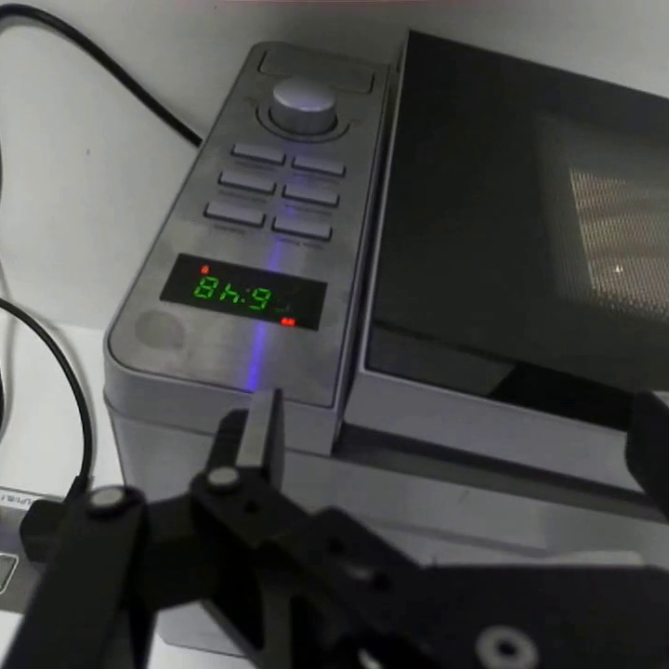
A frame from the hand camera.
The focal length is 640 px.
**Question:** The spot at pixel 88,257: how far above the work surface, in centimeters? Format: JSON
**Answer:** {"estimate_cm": 0.0}

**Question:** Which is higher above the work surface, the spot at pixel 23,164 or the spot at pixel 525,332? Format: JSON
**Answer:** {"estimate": "spot at pixel 525,332"}

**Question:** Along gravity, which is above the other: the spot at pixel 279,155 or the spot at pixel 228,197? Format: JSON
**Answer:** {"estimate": "spot at pixel 228,197"}

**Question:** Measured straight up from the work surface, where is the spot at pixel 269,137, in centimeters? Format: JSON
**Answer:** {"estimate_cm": 11.4}

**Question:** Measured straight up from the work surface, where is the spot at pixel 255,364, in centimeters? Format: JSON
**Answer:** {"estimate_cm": 24.2}

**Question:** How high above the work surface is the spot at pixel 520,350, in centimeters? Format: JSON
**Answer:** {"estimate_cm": 22.9}

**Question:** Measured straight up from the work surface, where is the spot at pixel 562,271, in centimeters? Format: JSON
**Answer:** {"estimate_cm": 18.5}

